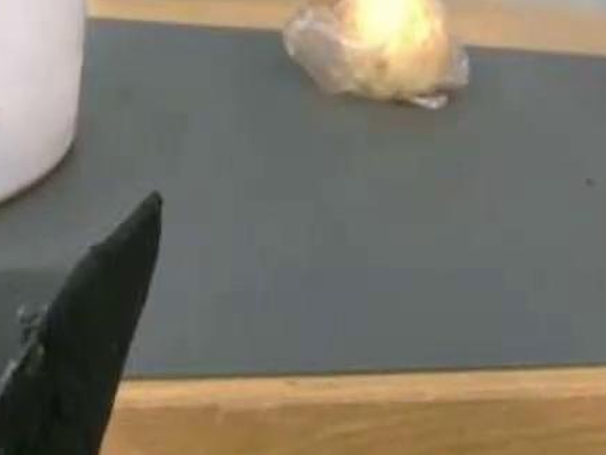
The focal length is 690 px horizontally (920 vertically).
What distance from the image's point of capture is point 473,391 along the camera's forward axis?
221 millimetres

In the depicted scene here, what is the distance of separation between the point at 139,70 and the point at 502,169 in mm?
236

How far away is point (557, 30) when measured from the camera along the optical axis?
68.5cm

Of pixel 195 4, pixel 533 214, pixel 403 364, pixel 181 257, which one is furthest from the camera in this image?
pixel 195 4

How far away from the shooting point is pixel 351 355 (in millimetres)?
228

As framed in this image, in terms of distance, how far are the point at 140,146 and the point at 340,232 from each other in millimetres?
115

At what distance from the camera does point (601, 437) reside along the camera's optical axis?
23.0 cm

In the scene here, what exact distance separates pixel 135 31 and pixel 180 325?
1.092 feet

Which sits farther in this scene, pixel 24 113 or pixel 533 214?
pixel 533 214

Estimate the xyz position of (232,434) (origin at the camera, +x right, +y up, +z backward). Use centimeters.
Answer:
(-2.2, -4.9, -21.8)

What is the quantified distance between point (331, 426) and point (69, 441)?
0.129 m

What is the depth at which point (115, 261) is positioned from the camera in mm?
112

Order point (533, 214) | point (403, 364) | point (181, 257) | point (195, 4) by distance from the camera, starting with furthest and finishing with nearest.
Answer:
point (195, 4), point (533, 214), point (181, 257), point (403, 364)

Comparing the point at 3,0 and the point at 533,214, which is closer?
the point at 3,0

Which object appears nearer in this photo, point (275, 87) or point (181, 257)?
point (181, 257)

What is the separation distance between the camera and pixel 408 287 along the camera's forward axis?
0.263 meters

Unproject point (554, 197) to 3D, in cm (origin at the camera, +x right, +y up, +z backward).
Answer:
(12.9, 1.2, -33.6)

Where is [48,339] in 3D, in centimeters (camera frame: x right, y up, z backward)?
(-3.4, -1.1, -9.4)

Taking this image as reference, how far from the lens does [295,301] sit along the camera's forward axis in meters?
0.250

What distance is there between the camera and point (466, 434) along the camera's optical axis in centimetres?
22.5

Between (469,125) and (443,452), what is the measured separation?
0.223m

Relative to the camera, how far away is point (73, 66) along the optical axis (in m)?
0.301
